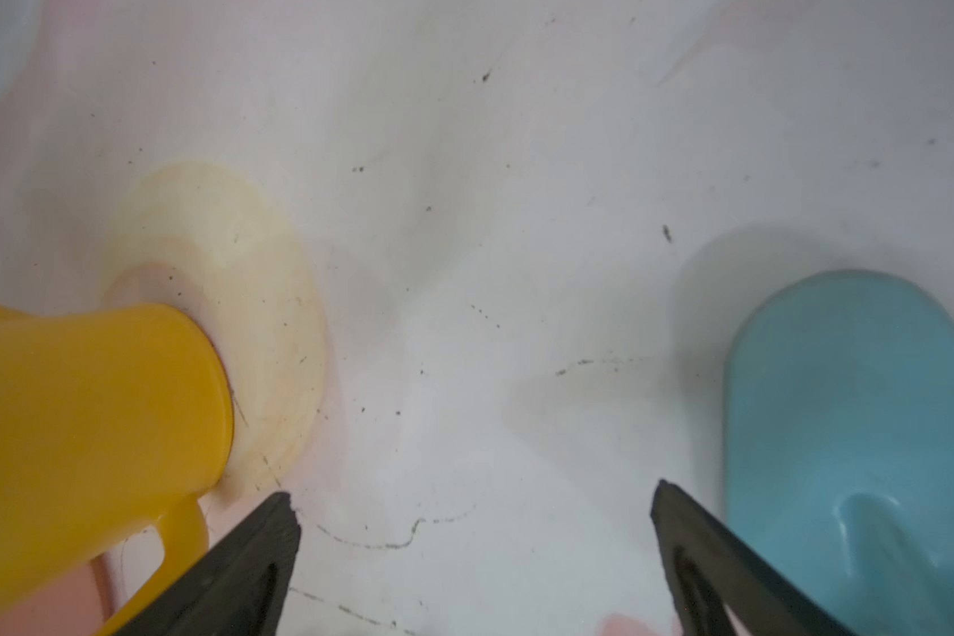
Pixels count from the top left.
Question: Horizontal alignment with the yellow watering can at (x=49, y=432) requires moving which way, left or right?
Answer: Left.

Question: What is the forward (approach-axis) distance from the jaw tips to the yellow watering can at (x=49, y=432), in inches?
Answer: 1.0 inches.

